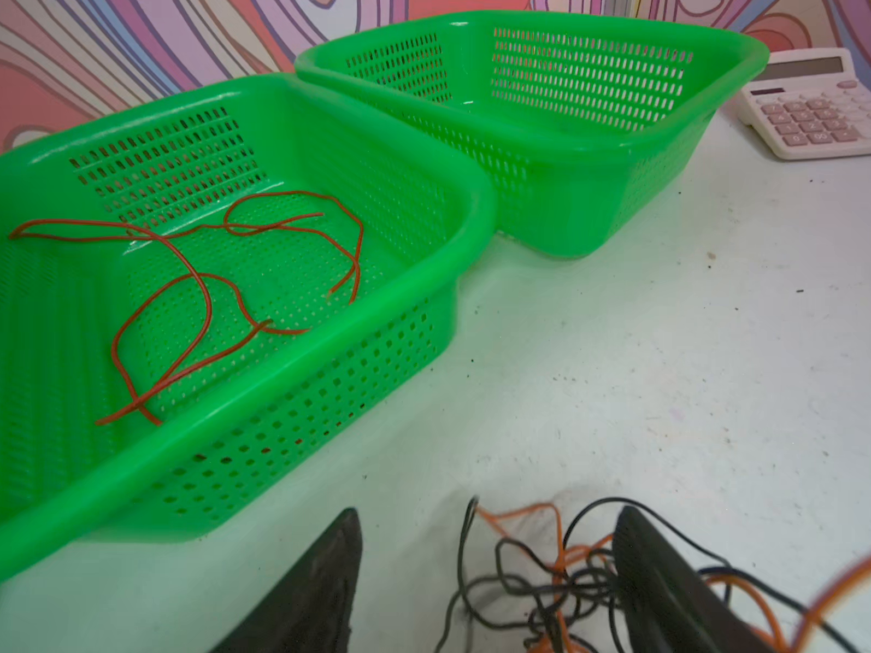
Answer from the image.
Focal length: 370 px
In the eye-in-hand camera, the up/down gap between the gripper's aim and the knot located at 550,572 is 3.2 inches down.
